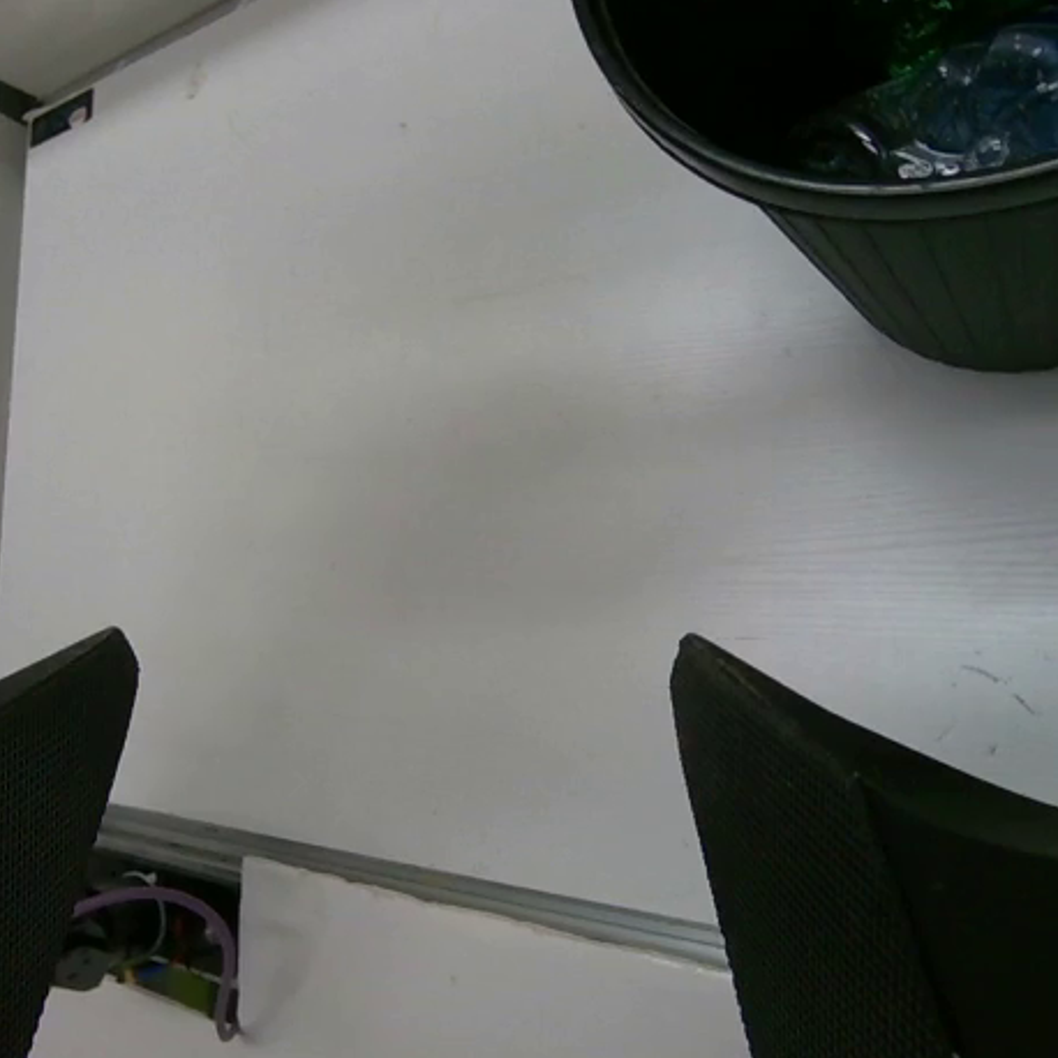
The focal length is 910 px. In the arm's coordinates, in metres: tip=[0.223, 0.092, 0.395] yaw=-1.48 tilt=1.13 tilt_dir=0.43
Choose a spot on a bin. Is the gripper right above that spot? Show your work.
Bin: pixel (1042, 264)
Going straight down, the gripper lands at: (858, 658)
Gap right in the image ≈ 0.092 m
Gap up in the image ≈ 0.118 m
Image right, in the arm's axes = (cos(yaw), sin(yaw)) = (cos(-1.48), sin(-1.48)) = (0.091, -0.996)
Image up, in the arm's axes = (-sin(yaw), cos(yaw)) = (0.996, 0.091)
Move = gap right × image right + gap up × image up = 0.092 × (0.091, -0.996) + 0.118 × (0.996, 0.091) = (0.126, -0.081) m
Goal = tip + move = (0.223, 0.092) + (0.126, -0.081) = (0.349, 0.011) m
Distance to move = √(0.126² + (-0.081)²) = 0.150 m
Lined up (within 0.02 m)? 0.150 ≥ 0.02, so no
